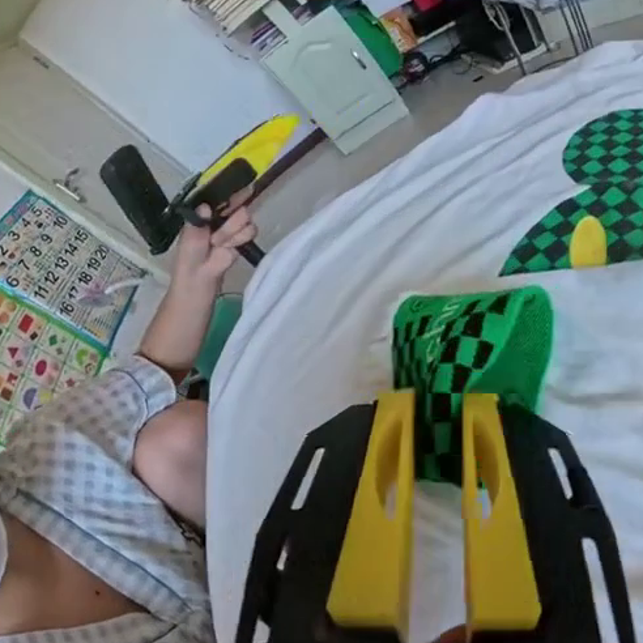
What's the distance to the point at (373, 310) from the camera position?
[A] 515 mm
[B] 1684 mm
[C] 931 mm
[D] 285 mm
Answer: D
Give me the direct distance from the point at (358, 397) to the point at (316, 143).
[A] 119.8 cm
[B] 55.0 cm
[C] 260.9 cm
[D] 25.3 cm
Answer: C
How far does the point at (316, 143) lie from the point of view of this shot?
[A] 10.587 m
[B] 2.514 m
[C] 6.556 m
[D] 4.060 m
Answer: B
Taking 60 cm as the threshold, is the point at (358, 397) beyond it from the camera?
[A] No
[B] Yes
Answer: A
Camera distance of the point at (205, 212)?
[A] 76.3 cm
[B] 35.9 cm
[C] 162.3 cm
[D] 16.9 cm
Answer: B
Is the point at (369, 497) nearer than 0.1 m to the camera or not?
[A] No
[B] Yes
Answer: B
